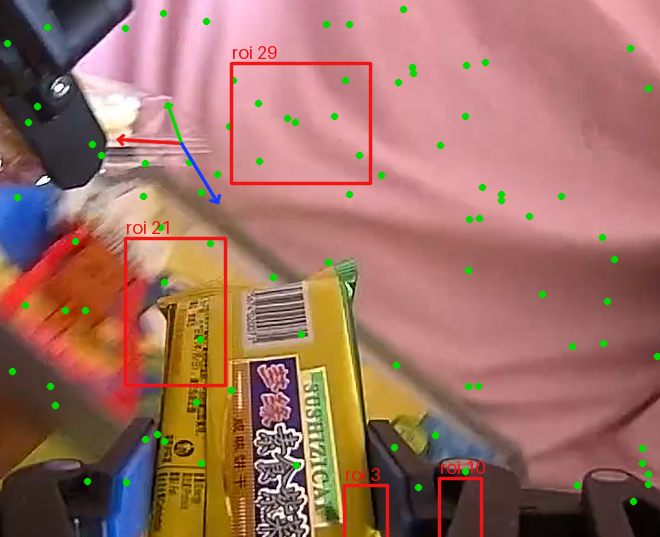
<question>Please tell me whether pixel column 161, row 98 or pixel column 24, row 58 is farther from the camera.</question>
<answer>pixel column 161, row 98</answer>
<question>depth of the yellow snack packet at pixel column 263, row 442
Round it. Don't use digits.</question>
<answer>twelve centimetres</answer>
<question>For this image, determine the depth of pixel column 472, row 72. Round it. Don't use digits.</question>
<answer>fifty centimetres</answer>
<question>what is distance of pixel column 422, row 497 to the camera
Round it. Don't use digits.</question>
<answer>ten centimetres</answer>
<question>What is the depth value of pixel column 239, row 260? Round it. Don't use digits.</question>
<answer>forty-nine centimetres</answer>
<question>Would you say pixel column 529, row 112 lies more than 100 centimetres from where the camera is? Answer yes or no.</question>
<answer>no</answer>
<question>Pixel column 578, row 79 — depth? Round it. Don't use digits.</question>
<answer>fifty centimetres</answer>
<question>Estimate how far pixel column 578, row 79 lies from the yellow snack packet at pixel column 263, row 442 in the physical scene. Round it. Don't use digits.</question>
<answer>forty-six centimetres</answer>
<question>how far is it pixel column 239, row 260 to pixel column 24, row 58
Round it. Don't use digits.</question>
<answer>thirty-eight centimetres</answer>
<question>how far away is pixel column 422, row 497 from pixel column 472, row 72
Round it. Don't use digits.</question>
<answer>forty-five centimetres</answer>
